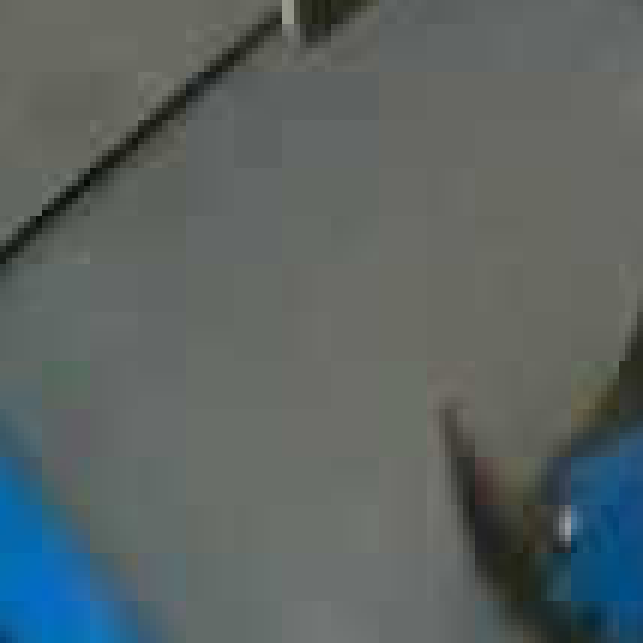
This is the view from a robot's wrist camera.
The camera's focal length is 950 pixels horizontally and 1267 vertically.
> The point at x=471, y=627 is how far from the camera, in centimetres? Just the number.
32.0
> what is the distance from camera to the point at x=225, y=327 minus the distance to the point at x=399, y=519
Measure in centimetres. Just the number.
6.7
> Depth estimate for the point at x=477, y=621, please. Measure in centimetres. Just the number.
32.1
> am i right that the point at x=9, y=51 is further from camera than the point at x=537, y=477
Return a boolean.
True
